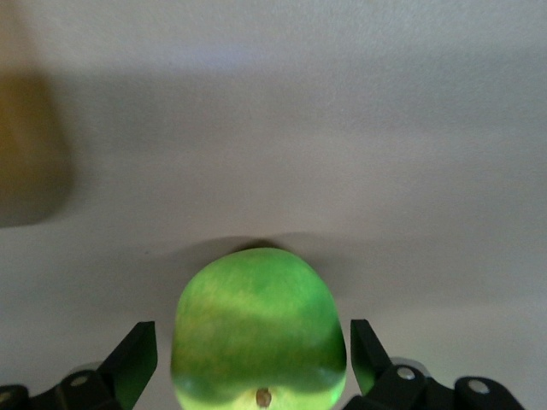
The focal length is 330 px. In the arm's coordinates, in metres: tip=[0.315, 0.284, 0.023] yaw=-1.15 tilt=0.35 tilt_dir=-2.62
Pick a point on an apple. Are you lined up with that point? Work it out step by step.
Apple: at (259, 345)
Going straight down, the gripper lands at: (254, 288)
Gap right in the image ≈ 0.004 m
Gap up in the image ≈ 0.027 m, after correcting for the viewing angle (in raw pixels, the point is below the landing spot)
Image right, in the arm's axes = (cos(yaw), sin(yaw)) = (cos(-1.15), sin(-1.15)) = (0.408, -0.913)
Image up, in the arm's axes = (-sin(yaw), cos(yaw)) = (0.913, 0.408)
Move = gap right · image right + gap up · image up = 0.004 · (0.408, -0.913) + 0.027 · (0.913, 0.408) = (0.026, 0.007) m
New position = tip + move = (0.315, 0.284) + (0.026, 0.007) = (0.341, 0.291) m
Distance to move = √(0.026² + 0.007²) = 0.027 m
Lined up (within 0.02 m)? 0.027 ≥ 0.02, so no
